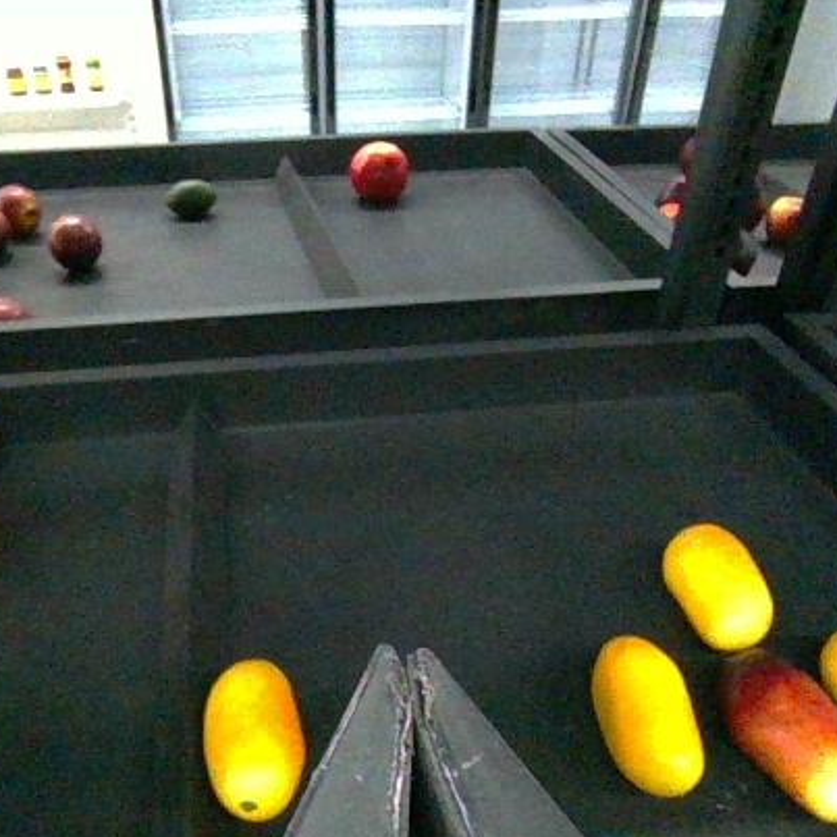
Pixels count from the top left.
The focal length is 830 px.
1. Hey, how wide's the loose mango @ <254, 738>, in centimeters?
I'd put it at 6.3cm.
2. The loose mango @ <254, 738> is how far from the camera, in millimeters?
It's roughly 511mm from the lens.
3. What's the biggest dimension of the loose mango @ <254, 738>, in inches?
My estimate is 4.1in.
